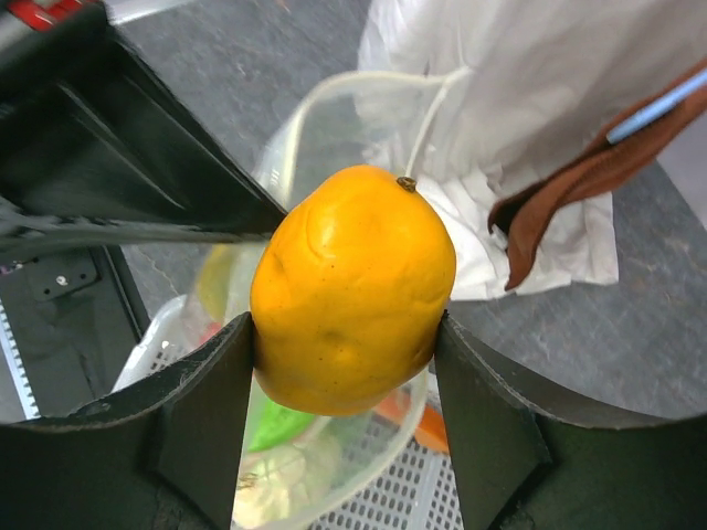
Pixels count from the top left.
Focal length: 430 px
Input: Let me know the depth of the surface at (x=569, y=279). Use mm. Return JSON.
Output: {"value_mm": 531}
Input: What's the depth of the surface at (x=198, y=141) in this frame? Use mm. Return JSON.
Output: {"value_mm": 149}
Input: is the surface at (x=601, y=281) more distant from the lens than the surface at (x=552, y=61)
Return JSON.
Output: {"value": true}
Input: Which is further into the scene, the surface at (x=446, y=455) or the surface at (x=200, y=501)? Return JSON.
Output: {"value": "surface at (x=446, y=455)"}
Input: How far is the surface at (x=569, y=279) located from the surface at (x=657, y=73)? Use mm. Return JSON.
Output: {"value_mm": 251}
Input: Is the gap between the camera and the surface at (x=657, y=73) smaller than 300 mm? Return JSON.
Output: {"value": false}
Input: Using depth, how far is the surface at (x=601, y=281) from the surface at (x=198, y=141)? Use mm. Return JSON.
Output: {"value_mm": 540}
